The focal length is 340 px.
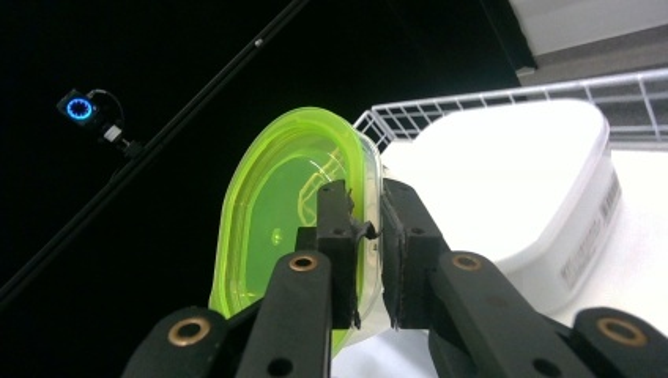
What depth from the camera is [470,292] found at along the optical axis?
6.4 cm

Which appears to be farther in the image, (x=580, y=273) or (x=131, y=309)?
(x=131, y=309)

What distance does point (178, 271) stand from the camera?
3.690 ft

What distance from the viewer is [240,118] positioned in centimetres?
113.8

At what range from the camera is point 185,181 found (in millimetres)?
1090

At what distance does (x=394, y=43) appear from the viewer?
4.470 ft

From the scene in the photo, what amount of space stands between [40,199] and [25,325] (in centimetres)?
35.5

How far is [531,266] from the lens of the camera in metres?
0.15

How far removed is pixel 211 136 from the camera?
1.10 meters

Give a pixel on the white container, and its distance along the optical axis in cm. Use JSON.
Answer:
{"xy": [520, 181], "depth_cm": 17.4}

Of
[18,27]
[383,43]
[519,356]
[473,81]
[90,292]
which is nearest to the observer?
[519,356]

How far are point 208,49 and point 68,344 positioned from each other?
3.208 ft

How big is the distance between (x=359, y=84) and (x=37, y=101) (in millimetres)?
997

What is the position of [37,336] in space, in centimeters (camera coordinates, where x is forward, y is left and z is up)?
(96.3, 83.8, -41.8)

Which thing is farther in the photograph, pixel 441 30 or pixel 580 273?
pixel 441 30

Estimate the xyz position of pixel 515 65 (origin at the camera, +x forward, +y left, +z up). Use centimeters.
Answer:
(175.9, -94.4, 63.8)

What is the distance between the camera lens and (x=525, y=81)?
5.565ft

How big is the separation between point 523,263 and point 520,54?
6.306ft
